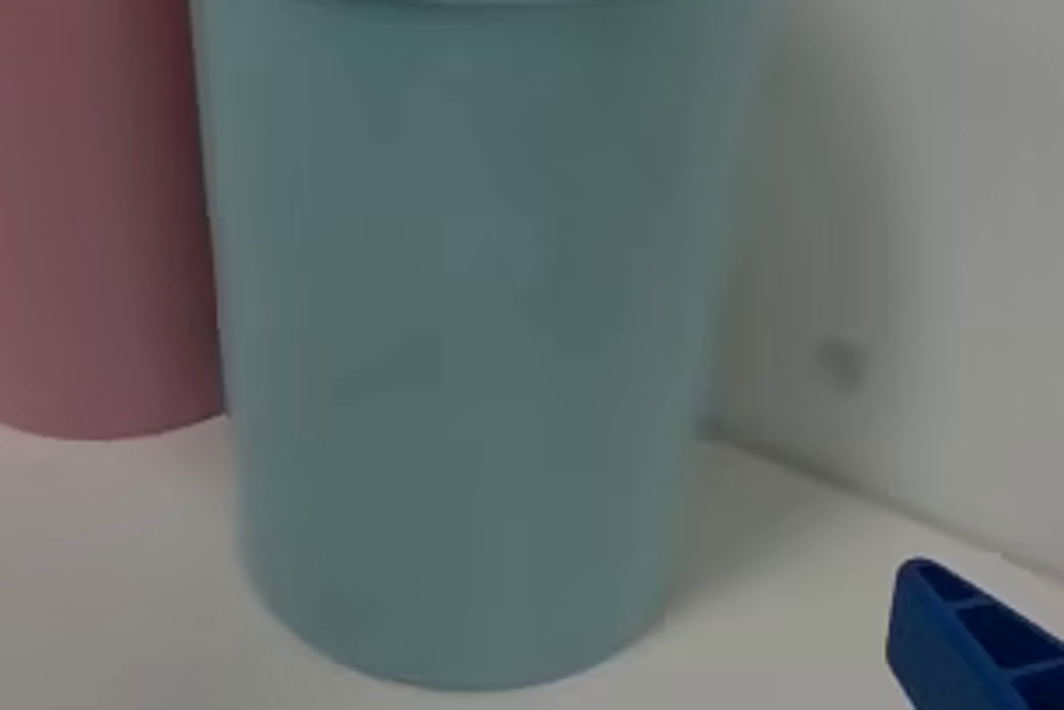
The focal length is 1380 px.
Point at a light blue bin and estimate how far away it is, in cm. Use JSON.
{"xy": [470, 288], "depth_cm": 34.4}
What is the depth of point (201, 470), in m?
0.51
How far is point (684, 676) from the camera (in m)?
0.42
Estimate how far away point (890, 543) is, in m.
0.47
